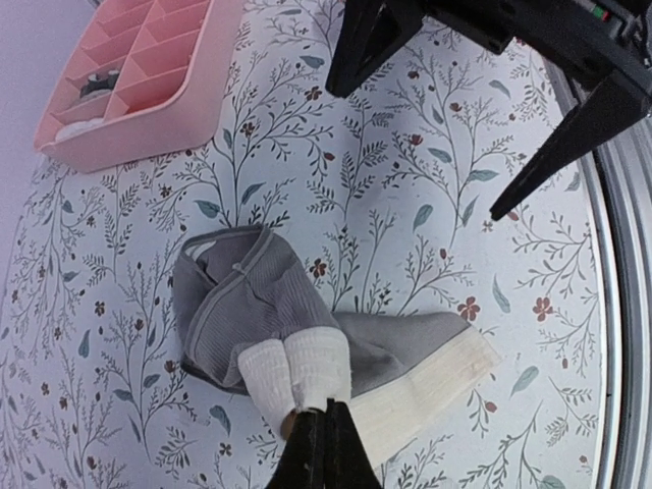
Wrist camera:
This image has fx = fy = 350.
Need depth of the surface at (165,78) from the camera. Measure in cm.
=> 30.0cm
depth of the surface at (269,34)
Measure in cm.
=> 37.6cm
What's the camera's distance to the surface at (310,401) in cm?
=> 8.5cm
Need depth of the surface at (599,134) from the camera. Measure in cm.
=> 9.3cm
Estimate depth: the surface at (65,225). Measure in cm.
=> 35.3cm
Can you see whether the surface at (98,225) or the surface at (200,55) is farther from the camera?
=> the surface at (98,225)
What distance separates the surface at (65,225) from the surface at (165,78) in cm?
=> 22.4cm
